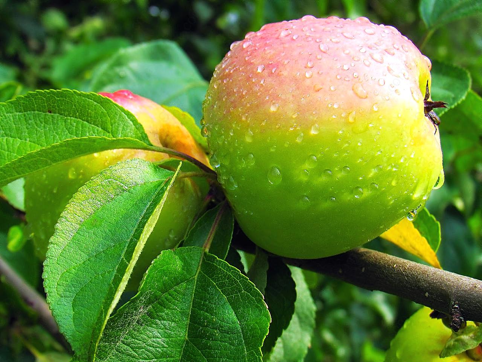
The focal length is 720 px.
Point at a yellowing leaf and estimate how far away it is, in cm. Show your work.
Pixel: (411, 241)
Edges: (392, 227), (441, 267)
Size in pixels = √((441 - 392)² + (267 - 227)²) = 63 px
Real size ≈ 2.1 cm
Distance = focal length · real size / size in pixels = 720 · 2.1 / 63 = 24.0 cm
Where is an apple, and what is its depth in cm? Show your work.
Pixel: (322, 133)
Edges: (295, 256), (347, 19)
Size in pixels = √((347 - 295)² + (256 - 19)²) = 243 px
Real size ≈ 6.6 cm
Distance = focal length · real size / size in pixels = 720 · 6.6 / 243 = 19.6 cm
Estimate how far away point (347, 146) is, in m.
0.189
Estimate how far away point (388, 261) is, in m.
0.215
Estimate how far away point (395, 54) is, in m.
0.201
